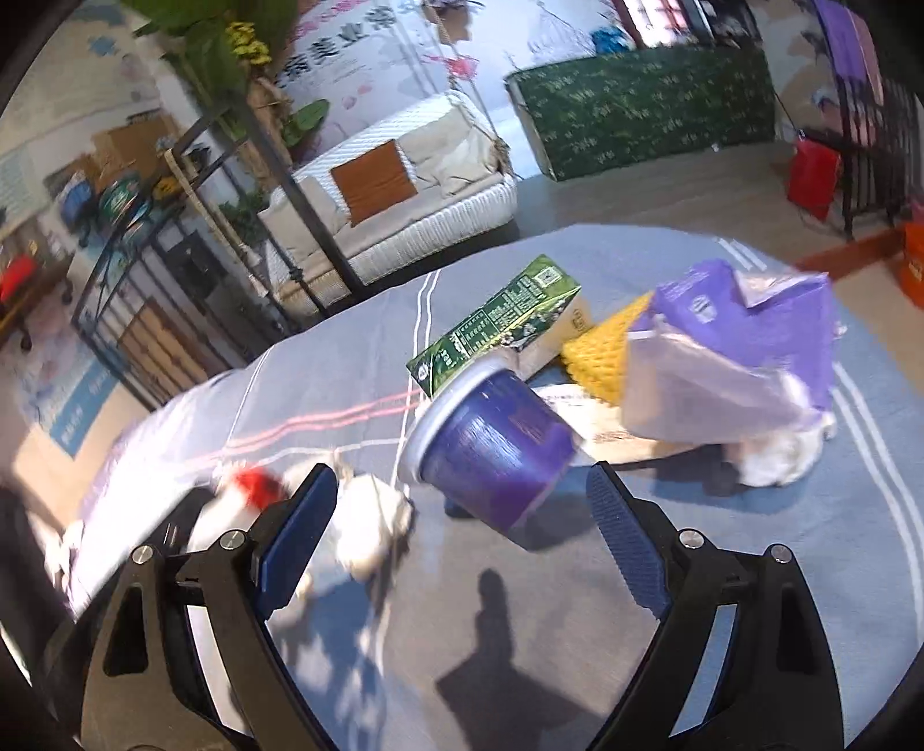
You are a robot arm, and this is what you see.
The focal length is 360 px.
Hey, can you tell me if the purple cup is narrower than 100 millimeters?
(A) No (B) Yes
(B) Yes

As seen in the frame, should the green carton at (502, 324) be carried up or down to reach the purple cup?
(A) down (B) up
(A) down

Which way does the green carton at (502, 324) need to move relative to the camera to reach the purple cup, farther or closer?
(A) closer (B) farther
(A) closer

